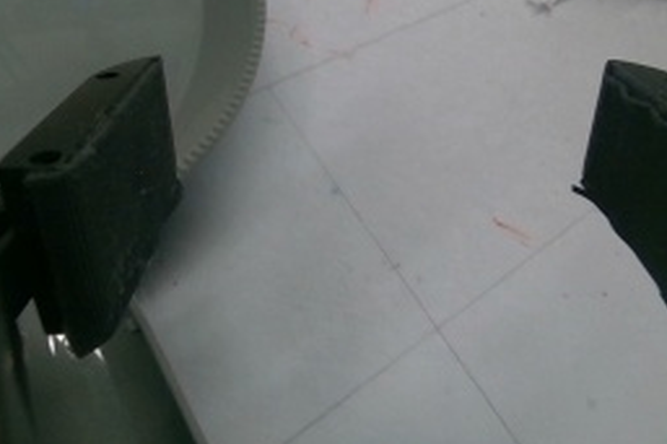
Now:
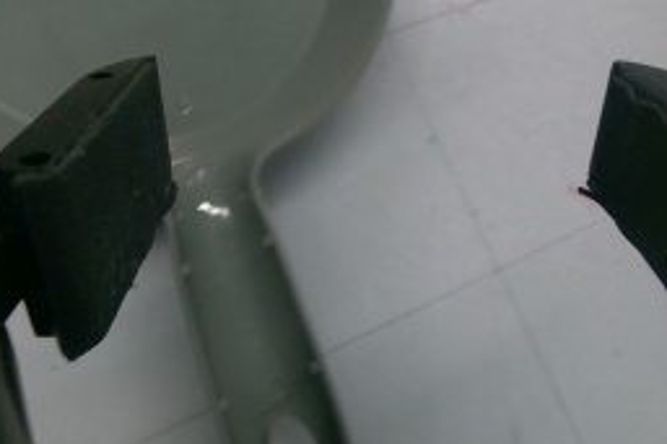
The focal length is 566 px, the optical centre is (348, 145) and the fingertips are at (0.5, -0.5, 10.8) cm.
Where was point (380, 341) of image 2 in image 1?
out of view
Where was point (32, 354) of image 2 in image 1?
out of view
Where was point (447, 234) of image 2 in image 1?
[371, 297]
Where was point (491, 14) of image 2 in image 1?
[378, 56]
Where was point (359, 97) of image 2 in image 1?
[245, 155]
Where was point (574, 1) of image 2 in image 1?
[459, 36]
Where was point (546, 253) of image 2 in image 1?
[486, 298]
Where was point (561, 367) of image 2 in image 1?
[535, 435]
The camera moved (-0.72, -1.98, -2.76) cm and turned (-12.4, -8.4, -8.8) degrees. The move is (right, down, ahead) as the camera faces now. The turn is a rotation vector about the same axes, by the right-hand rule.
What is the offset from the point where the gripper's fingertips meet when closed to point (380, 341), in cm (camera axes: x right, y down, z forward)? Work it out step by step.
Same point in image 1: out of view, so can't triangulate
Depth by eye ~ 17.6 cm
Right of the camera = (x - centre x) * depth / focal length = (380 - 348) * 17.6 / 566 = 1.0 cm
Down from the camera = (y - centre y) * depth / focal length = (341 - 145) * 17.6 / 566 = 6.1 cm
Offset = (right, down, depth) - fingertips = (1.0, 6.1, 17.6) - (0.5, -0.5, 10.8) = (0.5, 6.6, 6.8) cm
Between the fingers? no
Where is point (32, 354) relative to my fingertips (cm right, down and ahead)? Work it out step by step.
Same point in image 1: out of view, so can't triangulate
Depth by eye ~ 16.2 cm
Right of the camera = (x - centre x) * depth / focal length = (32 - 348) * 16.2 / 566 = -9.0 cm
Down from the camera = (y - centre y) * depth / focal length = (354 - 145) * 16.2 / 566 = 6.0 cm
Offset = (right, down, depth) - fingertips = (-9.0, 6.0, 16.2) - (0.5, -0.5, 10.8) = (-9.5, 6.5, 5.4) cm
Between the fingers? no
